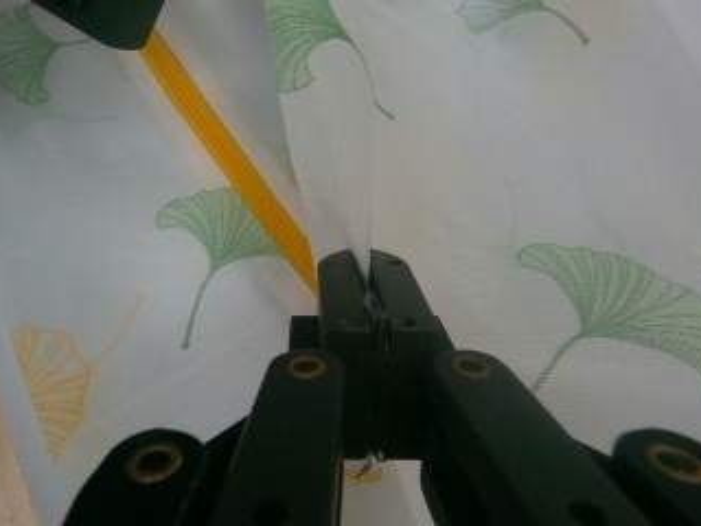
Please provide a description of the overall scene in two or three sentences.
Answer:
A black gripper with brass-coloured ringed holes at its joints is positioned over a white, fabric-like sheet printed with green and yellow fan-shaped leaves. A fold of the sheet rises between the tips of the gripper. A flat yellow strip runs diagonally from a dark object at the upper left towards the gripper.
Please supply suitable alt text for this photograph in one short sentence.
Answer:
A black gripper pinches a fold of a white sheet patterned with green and yellow leaves.
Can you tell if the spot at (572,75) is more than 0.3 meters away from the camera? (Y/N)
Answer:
N.
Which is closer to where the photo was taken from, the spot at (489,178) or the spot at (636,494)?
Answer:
The spot at (636,494) is closest.
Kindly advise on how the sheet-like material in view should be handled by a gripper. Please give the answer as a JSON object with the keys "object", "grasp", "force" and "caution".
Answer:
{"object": "white leaf-patterned sheet", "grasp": "pinch a raised fold between the fingertips", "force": "gentle but firm enough to prevent slipping", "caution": "lift slowly and avoid snagging or tearing the thin material"}
